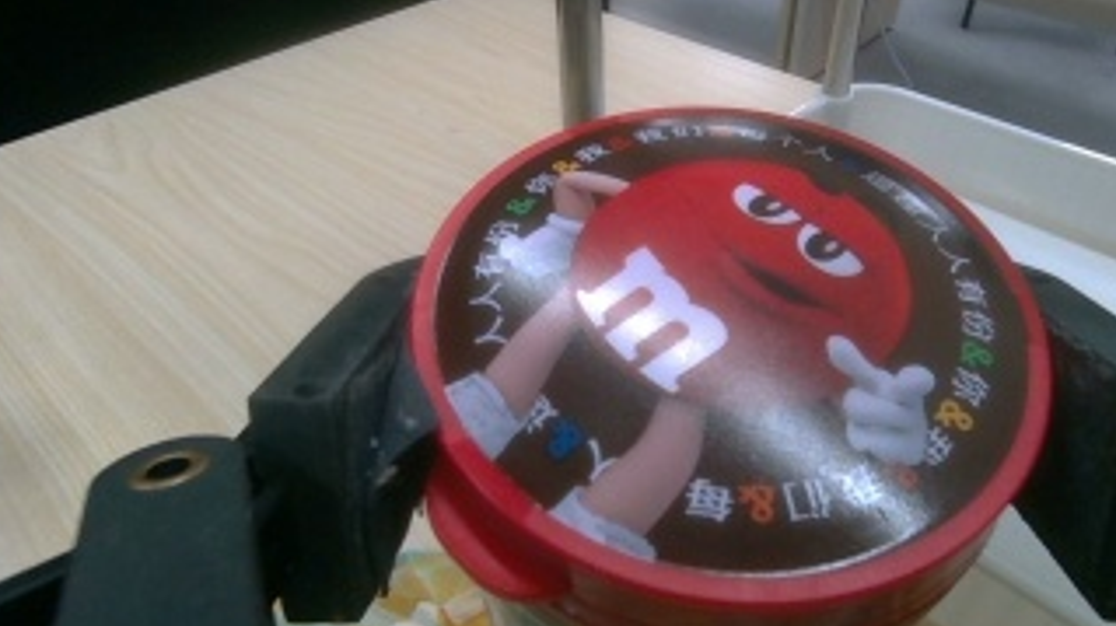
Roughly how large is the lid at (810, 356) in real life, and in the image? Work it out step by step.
True span ~ 6.4 cm
Endpoints: (418, 356), (1044, 356)
Apparent span = 1044 - 418 = 626 px
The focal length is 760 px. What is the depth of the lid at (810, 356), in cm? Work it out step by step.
Depth = focal length * true span / apparent span = 760 * 6.4 / 626 = 7.8 cm
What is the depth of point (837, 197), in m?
0.09
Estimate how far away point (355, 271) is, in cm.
36.4
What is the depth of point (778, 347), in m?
0.08
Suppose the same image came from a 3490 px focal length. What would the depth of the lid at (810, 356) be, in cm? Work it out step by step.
Depth = focal length * true span / apparent span = 3490 * 6.4 / 626 = 35.7 cm
